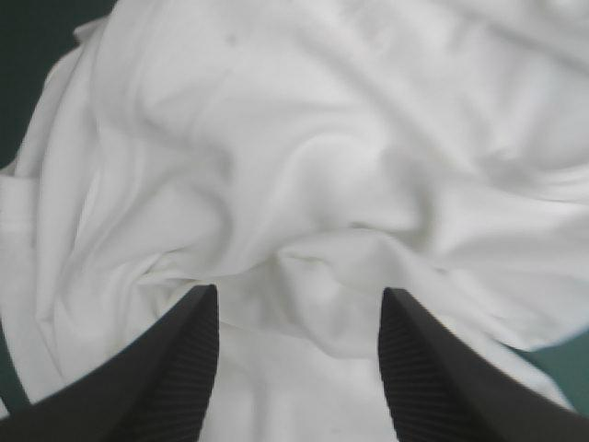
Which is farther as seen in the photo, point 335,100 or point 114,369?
point 335,100

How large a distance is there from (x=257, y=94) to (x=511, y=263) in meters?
0.130

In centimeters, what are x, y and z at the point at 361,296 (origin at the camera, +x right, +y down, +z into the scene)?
(3.1, 4.4, 20.7)

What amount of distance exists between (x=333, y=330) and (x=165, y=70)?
14.1cm

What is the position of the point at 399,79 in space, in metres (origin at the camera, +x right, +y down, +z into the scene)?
(0.044, -0.050, 0.190)

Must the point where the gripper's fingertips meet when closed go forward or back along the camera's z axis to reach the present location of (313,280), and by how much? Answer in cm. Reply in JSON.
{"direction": "forward", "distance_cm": 8.9}

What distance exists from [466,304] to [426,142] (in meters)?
0.072

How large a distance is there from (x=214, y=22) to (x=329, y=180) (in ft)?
0.284

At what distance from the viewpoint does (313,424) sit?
0.219 meters

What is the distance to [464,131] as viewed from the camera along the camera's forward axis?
7.41 inches

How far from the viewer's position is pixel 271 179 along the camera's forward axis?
0.678 feet

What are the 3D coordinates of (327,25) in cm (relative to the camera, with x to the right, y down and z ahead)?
(1.4, -7.4, 19.3)

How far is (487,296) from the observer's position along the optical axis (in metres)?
0.194

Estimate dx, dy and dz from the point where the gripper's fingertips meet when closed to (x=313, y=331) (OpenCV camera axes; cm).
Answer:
(0.8, 3.0, 9.2)

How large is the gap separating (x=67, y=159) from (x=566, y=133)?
0.736 feet

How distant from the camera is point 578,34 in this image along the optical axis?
6.87 inches

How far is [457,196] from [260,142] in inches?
3.48

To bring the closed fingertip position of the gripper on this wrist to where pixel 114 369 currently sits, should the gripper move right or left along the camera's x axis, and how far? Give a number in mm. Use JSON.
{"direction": "left", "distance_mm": 32}

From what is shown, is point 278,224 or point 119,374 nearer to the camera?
point 119,374

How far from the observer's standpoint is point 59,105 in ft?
0.741

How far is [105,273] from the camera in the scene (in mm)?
226

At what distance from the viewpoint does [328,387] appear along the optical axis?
0.707ft

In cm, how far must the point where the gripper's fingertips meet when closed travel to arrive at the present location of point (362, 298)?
9.1

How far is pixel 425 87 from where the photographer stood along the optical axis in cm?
18.8

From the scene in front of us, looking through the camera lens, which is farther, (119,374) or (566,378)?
(566,378)
